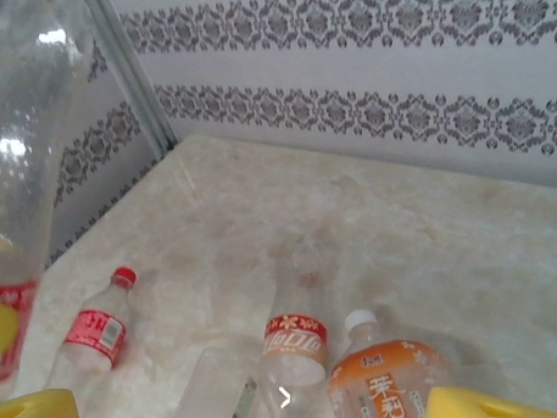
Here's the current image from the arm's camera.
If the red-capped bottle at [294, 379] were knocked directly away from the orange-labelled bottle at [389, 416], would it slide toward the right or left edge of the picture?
left
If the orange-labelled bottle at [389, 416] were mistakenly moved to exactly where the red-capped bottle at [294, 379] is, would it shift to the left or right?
left
